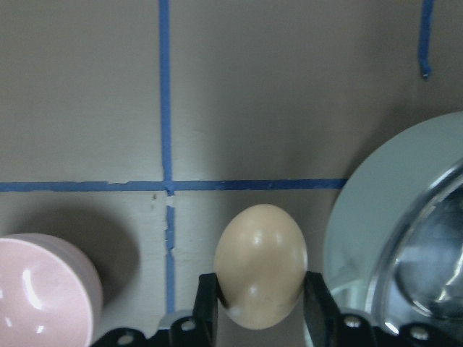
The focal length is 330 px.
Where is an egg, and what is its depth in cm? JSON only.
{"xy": [261, 251], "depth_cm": 14.6}
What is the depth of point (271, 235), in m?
0.149
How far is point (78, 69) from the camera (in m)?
0.329
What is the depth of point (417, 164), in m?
0.211
